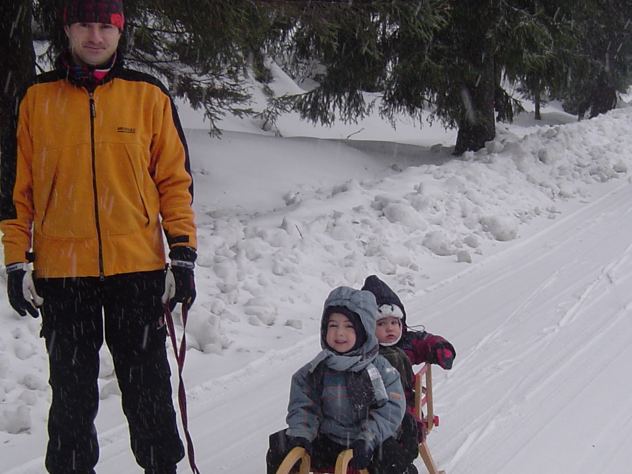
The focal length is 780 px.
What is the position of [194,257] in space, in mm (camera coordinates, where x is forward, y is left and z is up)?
(2834, 443, -75)

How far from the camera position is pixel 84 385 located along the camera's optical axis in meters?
2.83

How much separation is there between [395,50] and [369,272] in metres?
5.72

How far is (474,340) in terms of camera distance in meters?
5.35

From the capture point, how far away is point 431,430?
391 cm

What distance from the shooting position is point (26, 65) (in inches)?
274

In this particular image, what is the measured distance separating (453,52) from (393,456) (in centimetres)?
971

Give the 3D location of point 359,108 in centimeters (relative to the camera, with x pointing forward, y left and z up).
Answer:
(1283, -71, 209)

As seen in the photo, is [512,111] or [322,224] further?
[512,111]

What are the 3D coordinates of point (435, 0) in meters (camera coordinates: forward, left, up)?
(8.85, -1.32, 2.62)

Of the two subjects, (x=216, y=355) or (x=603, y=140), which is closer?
(x=216, y=355)

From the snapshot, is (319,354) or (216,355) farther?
(216,355)

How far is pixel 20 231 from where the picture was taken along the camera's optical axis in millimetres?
2813

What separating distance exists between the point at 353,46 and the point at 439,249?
5.09 metres

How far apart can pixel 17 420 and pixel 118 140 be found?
2.04 meters

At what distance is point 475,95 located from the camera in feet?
42.3

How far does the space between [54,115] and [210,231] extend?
15.4 ft

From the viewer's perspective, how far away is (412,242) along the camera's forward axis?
757cm

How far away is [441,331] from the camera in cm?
561

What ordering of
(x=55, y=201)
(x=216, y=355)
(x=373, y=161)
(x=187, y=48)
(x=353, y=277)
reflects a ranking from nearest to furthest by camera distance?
(x=55, y=201), (x=216, y=355), (x=353, y=277), (x=187, y=48), (x=373, y=161)

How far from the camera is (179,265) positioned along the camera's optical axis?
280 centimetres

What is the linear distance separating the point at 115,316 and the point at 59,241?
0.34 m

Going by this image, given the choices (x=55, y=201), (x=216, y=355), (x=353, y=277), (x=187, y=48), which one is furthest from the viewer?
(x=187, y=48)
